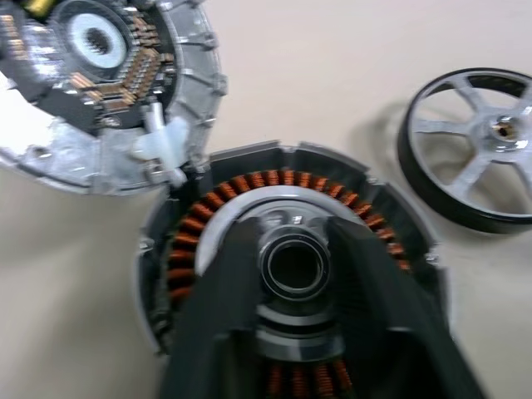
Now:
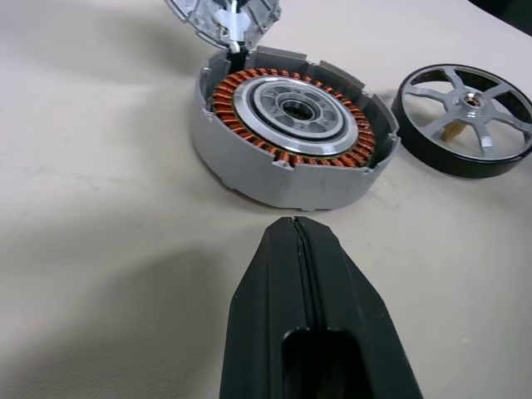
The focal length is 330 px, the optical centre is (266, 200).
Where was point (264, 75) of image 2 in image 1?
[231, 197]
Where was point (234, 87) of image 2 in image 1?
[194, 245]
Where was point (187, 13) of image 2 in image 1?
[88, 181]
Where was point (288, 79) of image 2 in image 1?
[264, 192]
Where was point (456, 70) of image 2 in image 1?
[469, 77]
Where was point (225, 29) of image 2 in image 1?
[155, 162]
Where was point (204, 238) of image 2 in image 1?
out of view
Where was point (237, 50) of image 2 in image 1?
[182, 179]
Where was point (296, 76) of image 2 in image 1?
[273, 177]
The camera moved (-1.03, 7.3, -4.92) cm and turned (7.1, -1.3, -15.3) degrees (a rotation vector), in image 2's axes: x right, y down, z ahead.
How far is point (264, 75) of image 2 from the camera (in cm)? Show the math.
Same point in image 1: (231, 197)
Lens distortion: small
With the camera's turn undone = (231, 197) rotated by (-7.1, 1.3, 15.3) degrees = (235, 229)
Shift in y = 229 - 75 = 154 px
Pixels from centre = 229 - 200 = 29 px
Depth = (focal length * move down - pixels from centre * move ahead) / shift = (330 * 7.3 - 29 * (-4.92)) / 154 = (2409 - (-142.68)) / 154 = 2551.68 / 154 = 16.6 cm
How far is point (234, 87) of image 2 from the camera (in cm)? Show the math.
Same point in image 1: (194, 245)
Lens distortion: small
With the camera's turn undone = (194, 245) rotated by (-7.1, 1.3, 15.3) degrees = (185, 267)
Shift in y = 267 - 87 = 180 px
Pixels from centre = 267 - 200 = 67 px
Depth = (focal length * move down - pixels from centre * move ahead) / shift = (330 * 7.3 - 67 * (-4.92)) / 180 = (2409 - (-329.64)) / 180 = 2738.64 / 180 = 15.2 cm
